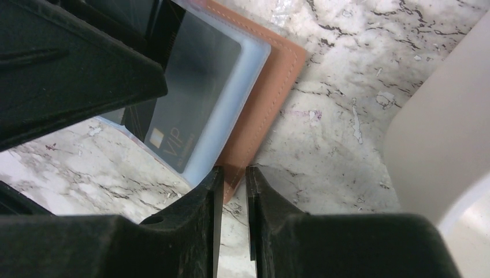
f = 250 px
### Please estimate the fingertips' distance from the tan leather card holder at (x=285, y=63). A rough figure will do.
67 mm

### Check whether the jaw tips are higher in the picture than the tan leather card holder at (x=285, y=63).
no

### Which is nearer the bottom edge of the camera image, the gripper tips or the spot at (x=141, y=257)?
the spot at (x=141, y=257)

